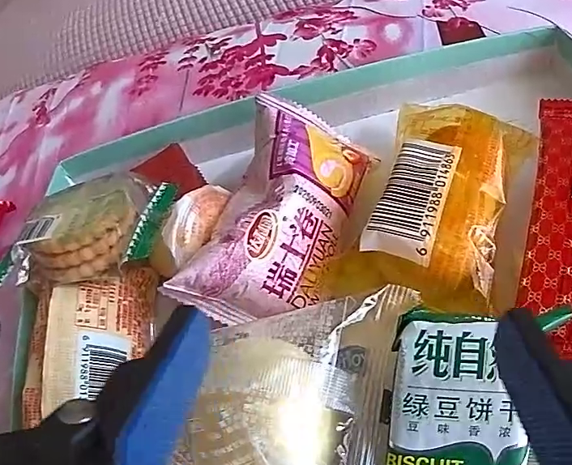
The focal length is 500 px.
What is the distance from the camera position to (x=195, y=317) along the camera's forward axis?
0.110m

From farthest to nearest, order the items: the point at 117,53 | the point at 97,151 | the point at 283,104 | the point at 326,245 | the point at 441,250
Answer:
the point at 117,53 → the point at 97,151 → the point at 283,104 → the point at 326,245 → the point at 441,250

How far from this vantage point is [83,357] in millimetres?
171

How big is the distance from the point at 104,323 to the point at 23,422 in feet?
0.171

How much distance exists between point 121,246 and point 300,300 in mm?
70

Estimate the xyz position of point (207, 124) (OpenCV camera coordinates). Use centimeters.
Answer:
(-4.2, -5.5, 25.3)

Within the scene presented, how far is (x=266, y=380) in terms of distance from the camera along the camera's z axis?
13.7 centimetres

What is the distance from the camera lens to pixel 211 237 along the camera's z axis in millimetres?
193

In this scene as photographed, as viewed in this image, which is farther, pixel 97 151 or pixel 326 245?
pixel 97 151

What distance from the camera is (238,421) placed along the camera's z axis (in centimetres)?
13.2

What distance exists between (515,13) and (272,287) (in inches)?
9.35

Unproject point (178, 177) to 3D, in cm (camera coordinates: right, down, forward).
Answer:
(-5.1, -2.5, 23.1)

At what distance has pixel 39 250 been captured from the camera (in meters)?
0.180

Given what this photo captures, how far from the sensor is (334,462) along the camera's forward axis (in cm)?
13.5

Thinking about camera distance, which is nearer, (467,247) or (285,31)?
(467,247)

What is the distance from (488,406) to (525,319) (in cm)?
4.0

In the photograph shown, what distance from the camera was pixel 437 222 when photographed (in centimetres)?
15.8
